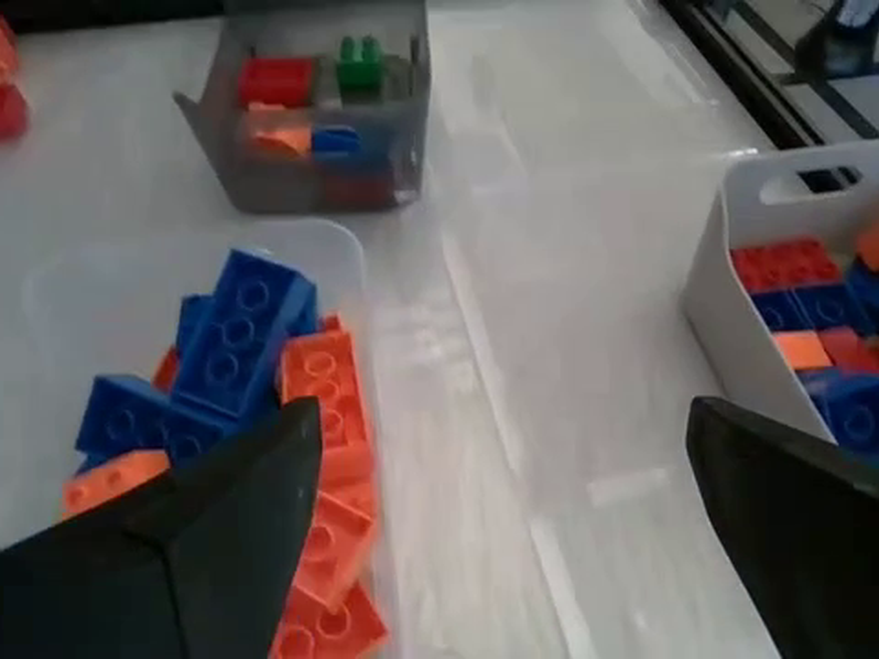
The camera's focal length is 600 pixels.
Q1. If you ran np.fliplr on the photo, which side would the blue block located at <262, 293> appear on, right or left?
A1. right

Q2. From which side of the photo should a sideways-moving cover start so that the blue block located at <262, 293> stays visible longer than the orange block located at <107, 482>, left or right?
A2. left

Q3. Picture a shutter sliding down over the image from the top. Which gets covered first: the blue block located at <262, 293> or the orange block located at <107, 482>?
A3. the blue block

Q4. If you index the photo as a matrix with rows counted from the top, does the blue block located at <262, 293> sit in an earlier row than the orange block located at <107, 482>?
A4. yes

